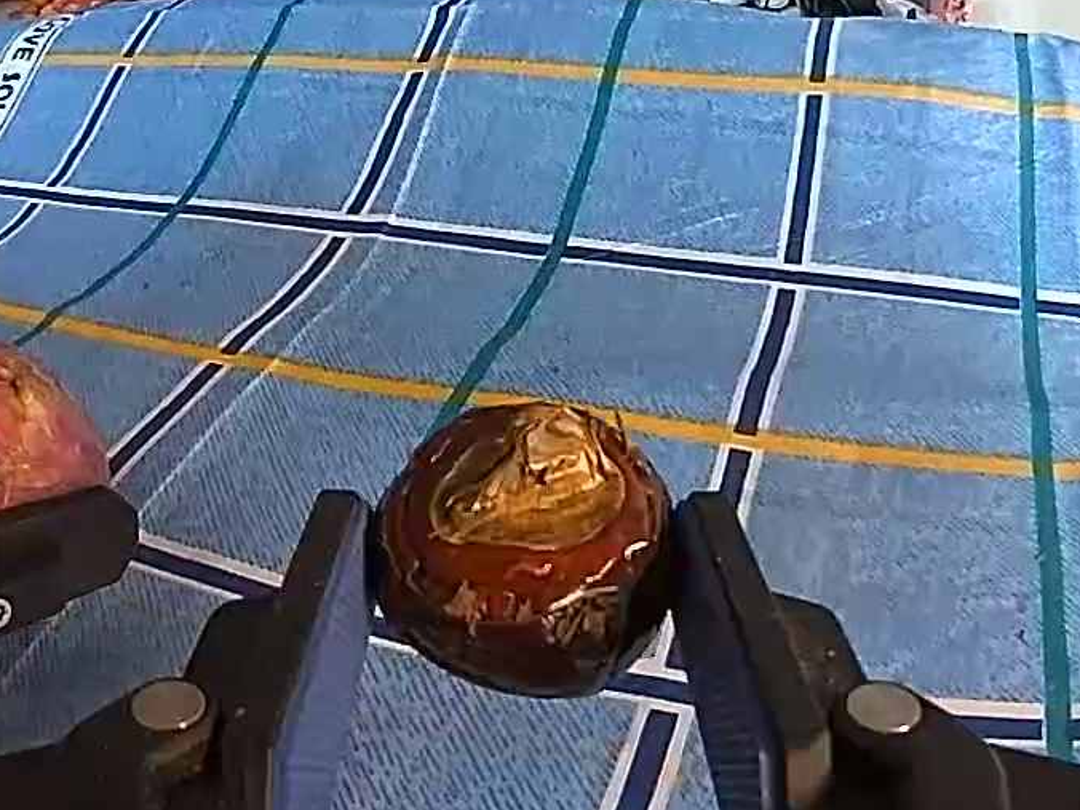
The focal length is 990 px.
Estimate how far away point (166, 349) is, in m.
0.297
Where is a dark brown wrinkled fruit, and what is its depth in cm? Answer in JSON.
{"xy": [524, 548], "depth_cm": 10.7}
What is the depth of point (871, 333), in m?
0.278
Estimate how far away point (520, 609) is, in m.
0.105
